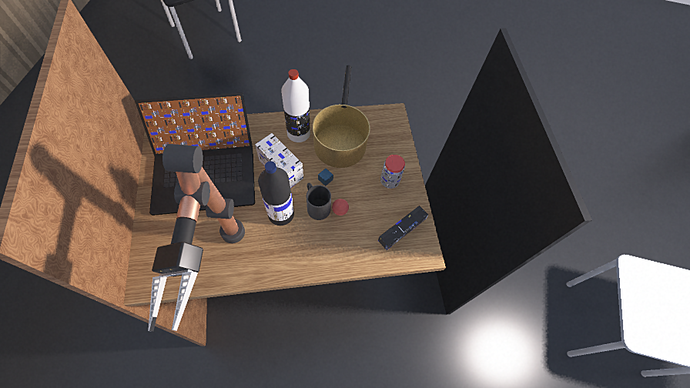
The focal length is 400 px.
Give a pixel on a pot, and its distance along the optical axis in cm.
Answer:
[341, 132], 150.4 cm

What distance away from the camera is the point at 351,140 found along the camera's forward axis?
1488 millimetres

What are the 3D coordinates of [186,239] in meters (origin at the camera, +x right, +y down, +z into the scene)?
(-0.347, 0.099, 0.867)

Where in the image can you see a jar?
(392, 171)

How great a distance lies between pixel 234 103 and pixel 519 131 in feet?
3.08

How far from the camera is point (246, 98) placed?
9.017ft

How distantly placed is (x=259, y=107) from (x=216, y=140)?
1382 mm

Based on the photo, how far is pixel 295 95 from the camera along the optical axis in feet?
4.14

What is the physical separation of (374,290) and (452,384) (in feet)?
1.96

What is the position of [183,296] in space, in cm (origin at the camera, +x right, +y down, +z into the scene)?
(-32.4, 20.6, 79.4)

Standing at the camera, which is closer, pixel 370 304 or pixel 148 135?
pixel 148 135

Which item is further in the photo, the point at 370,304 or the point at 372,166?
the point at 370,304

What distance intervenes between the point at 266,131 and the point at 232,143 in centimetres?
13.9

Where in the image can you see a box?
(403, 227)

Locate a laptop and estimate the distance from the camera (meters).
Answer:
(207,131), 1.377 meters

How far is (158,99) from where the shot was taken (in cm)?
128.7

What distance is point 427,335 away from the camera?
82.02 inches

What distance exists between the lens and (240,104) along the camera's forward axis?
1.34 meters

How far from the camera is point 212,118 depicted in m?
1.35

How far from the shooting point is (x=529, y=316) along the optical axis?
84.82 inches

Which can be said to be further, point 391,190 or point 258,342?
point 258,342
